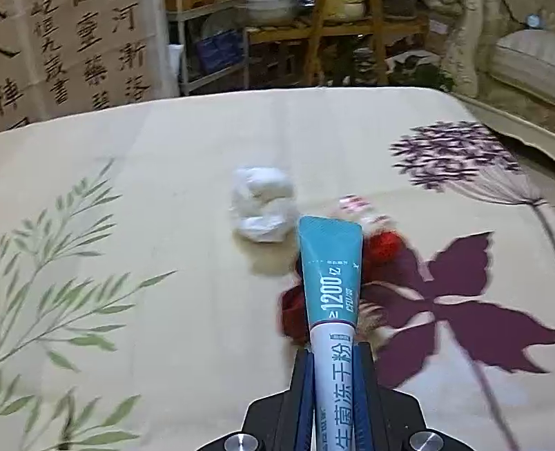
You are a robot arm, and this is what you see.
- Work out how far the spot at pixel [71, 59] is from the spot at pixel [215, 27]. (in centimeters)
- 60.7 centimeters
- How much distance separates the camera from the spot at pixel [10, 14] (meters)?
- 0.661 meters
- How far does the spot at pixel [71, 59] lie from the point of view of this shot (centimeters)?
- 82.3 centimeters
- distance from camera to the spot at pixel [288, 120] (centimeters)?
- 36.0 centimeters
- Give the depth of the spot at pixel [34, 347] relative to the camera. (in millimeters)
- 193 millimeters
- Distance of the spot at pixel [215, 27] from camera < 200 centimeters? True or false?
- True
